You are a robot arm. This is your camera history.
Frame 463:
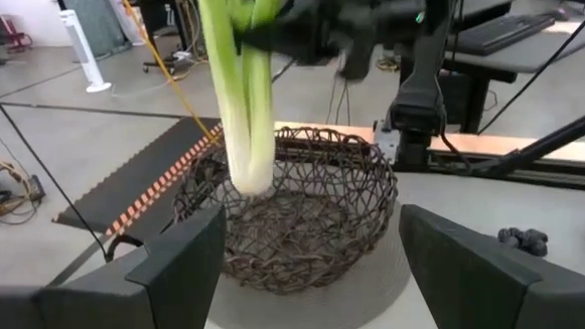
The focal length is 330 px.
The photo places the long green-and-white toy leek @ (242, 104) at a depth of 31 centimetres.
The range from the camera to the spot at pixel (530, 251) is 42 centimetres.
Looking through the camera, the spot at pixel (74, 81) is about 462 centimetres away.
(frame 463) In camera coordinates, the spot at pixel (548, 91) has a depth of 288 centimetres.
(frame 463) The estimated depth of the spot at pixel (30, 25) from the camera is 536 centimetres.
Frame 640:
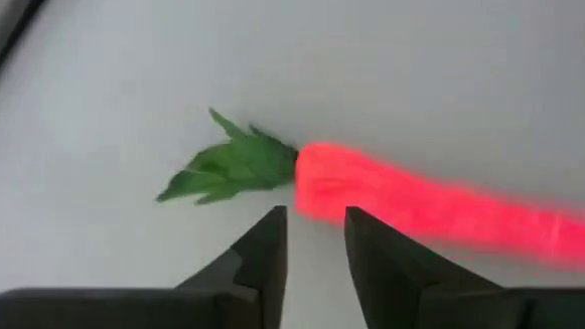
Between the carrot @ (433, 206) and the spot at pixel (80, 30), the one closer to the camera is the carrot @ (433, 206).
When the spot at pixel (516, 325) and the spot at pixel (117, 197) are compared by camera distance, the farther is the spot at pixel (117, 197).
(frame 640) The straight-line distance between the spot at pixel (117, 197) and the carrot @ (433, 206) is 19 centimetres.
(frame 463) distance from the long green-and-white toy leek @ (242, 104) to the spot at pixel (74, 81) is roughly 544 centimetres
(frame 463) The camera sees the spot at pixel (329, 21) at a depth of 28 centimetres.
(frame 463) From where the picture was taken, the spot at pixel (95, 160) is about 264 centimetres away.
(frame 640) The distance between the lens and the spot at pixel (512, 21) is 17 centimetres.
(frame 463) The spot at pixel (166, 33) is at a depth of 487 centimetres.
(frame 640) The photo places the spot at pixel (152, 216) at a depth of 20 centimetres.
